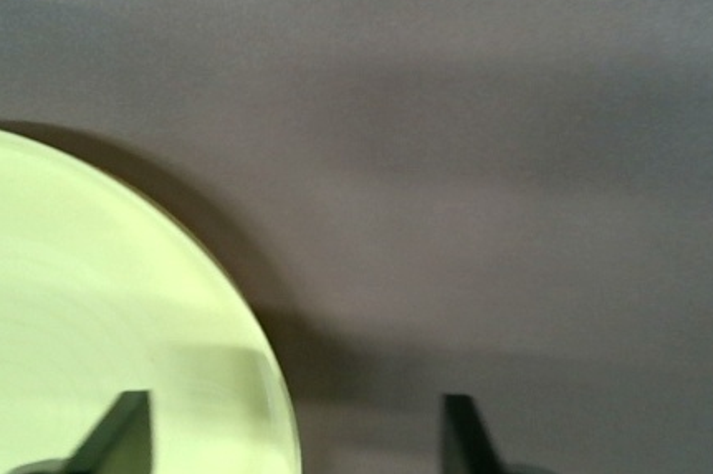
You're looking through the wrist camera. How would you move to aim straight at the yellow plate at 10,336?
Left by 84 mm; up by 16 mm.
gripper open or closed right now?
Open
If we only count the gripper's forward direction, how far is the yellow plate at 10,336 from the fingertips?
About 20 mm.
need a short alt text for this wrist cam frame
A wrist camera view of a pale yellow-green plate on a plain grey-brown surface, with two dark gripper fingertips at the bottom edge.
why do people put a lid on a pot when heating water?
The lid traps heat and steam, so the water boils faster and uses less energy.
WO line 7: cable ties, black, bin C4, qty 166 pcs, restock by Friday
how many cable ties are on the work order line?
166 pcs
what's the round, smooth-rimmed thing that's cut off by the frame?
It looks like a pale yellow-green plate or shallow dish.
